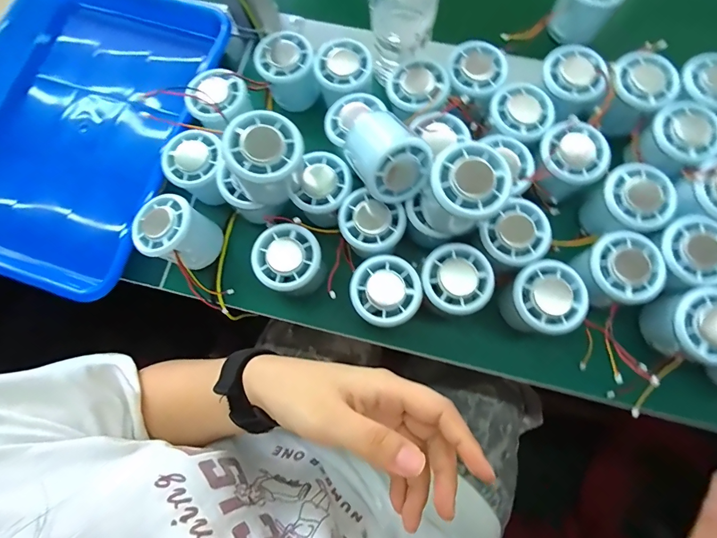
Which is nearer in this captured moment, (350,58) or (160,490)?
(160,490)

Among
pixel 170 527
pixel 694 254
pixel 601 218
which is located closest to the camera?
pixel 170 527

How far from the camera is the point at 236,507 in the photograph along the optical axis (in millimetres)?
279

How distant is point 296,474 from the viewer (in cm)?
36.8

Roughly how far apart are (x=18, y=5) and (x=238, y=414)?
50.2cm

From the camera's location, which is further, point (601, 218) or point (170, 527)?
point (601, 218)

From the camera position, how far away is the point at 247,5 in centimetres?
40.1

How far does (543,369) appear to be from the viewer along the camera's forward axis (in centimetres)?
35.9

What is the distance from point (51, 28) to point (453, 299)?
54.9 centimetres

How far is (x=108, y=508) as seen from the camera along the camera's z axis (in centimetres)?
22.8

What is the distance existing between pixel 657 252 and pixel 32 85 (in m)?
0.67

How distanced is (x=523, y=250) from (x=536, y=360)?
0.11 metres

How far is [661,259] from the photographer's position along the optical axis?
1.017ft

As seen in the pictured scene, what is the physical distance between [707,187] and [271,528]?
442mm

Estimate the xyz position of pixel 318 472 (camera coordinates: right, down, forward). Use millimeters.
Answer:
(-37, 190, 375)

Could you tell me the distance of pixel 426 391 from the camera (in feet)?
0.80

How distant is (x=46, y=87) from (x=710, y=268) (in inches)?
27.63

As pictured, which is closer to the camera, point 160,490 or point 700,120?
point 160,490

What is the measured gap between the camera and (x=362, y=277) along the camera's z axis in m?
0.32

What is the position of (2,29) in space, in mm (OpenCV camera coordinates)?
(-382, -259, 421)

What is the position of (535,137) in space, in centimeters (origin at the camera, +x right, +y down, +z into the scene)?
(15.9, -11.9, 34.1)

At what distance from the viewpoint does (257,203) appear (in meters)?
0.34

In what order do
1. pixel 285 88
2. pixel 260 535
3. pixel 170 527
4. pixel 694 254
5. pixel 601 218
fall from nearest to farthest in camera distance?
pixel 170 527 < pixel 260 535 < pixel 694 254 < pixel 601 218 < pixel 285 88
